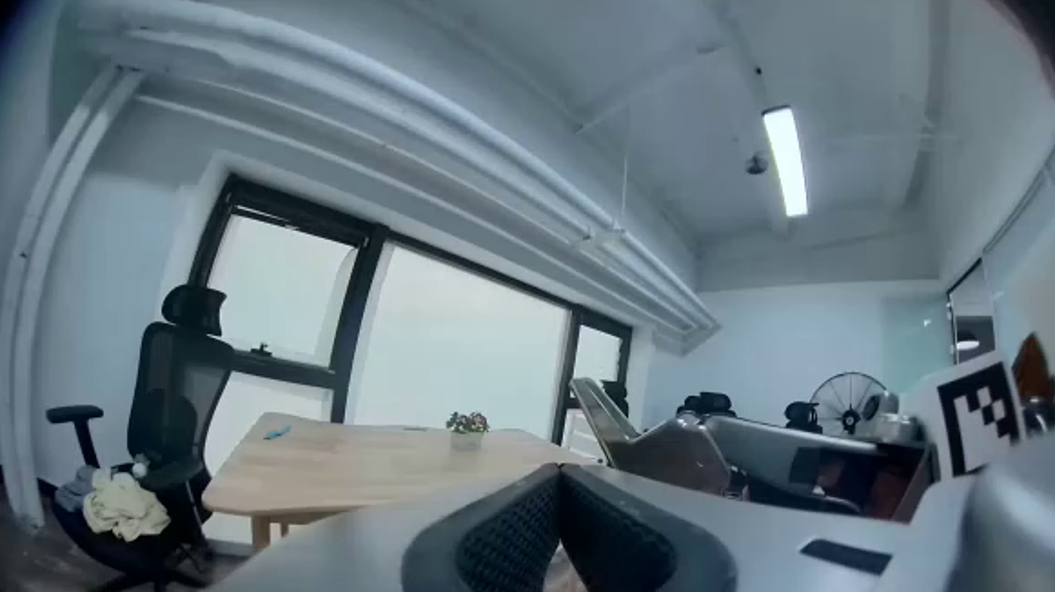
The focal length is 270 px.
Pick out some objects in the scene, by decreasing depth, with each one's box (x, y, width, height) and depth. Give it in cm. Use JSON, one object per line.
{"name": "black office chair", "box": [601, 380, 29, 36], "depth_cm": 220.5}
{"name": "potted flower plant", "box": [447, 412, 43, 38], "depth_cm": 116.2}

